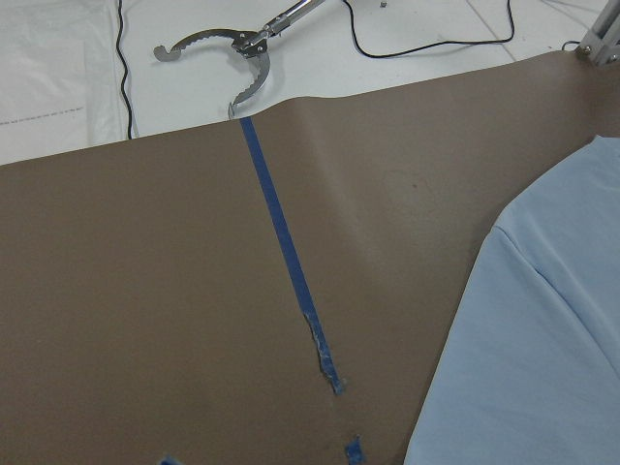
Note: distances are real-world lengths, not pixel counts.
* **d(point (37, 383), point (477, 260)):** 10 inches.
* **further back: point (37, 383) or point (589, 181):** Point (589, 181).
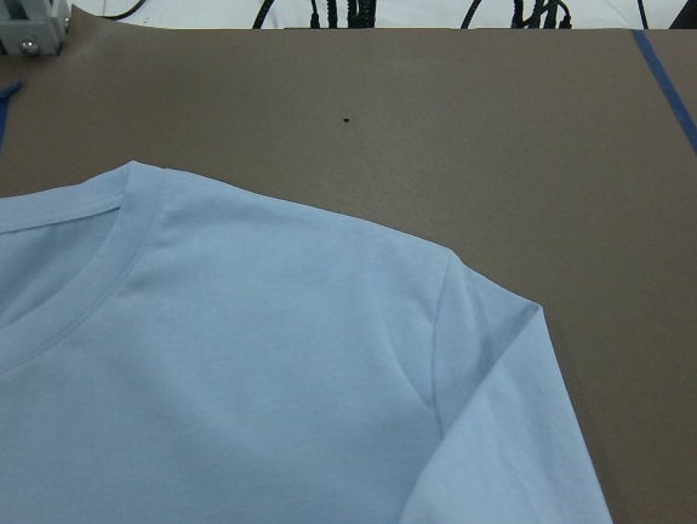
* **d(point (224, 332), point (512, 466)):** 5 inches.
* **further back: point (224, 332) or point (312, 140):** Point (312, 140).
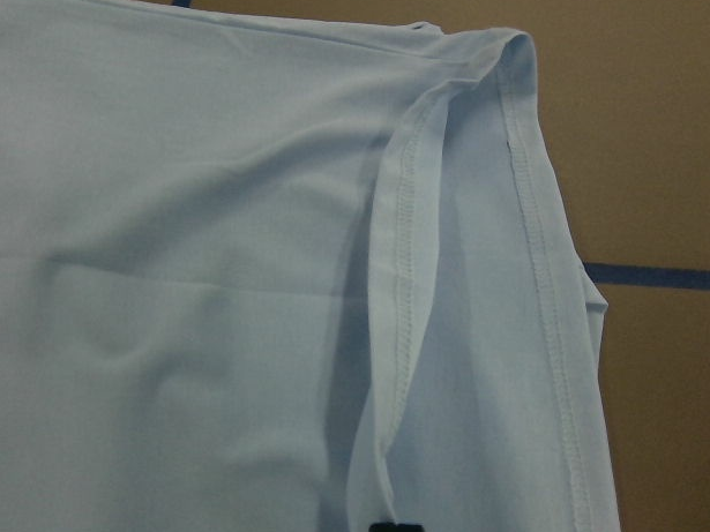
* **d(point (343, 467), point (389, 155)):** 6 inches.
* **further back: point (358, 90) or point (614, 299):** Point (358, 90).
